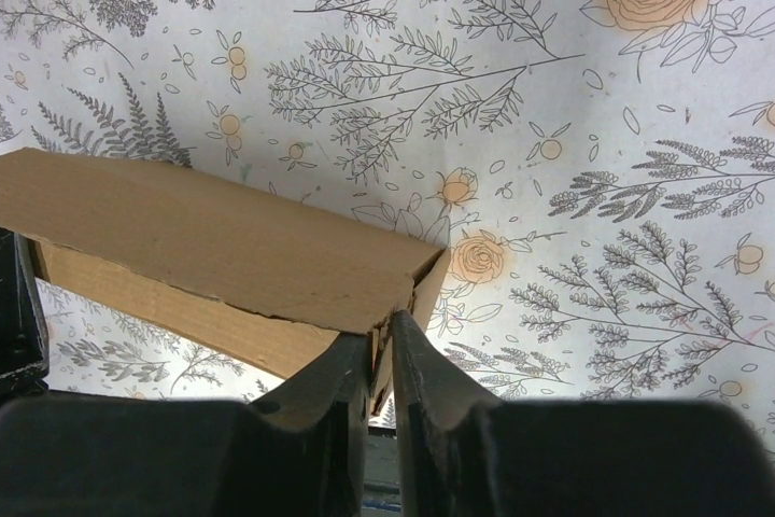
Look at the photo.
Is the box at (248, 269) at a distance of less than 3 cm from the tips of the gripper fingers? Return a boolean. False
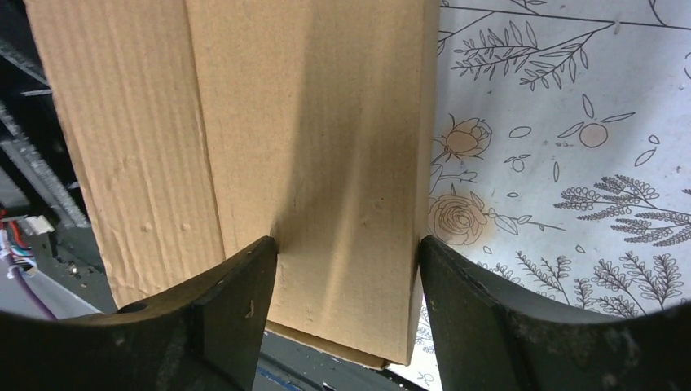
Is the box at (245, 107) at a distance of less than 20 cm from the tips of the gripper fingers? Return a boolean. True
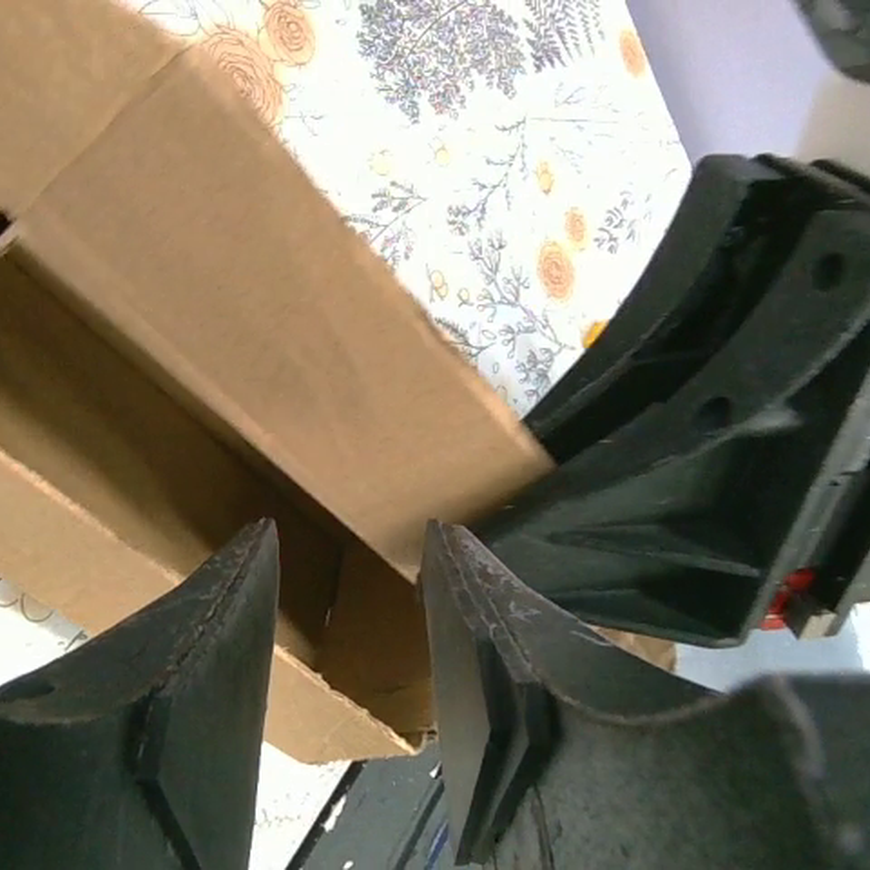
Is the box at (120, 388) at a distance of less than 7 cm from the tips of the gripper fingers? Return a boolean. False
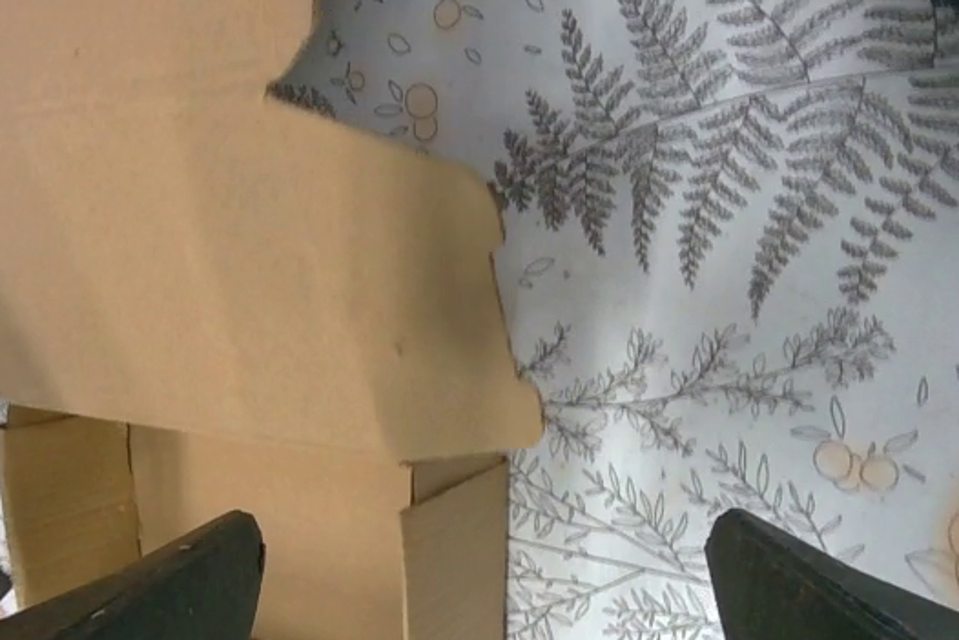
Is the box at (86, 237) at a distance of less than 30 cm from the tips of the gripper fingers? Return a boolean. True
